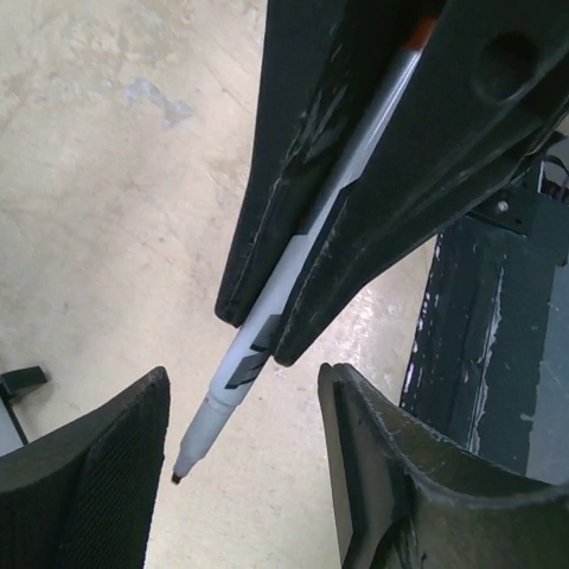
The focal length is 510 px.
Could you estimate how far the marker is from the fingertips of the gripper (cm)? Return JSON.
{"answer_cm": 2.4}
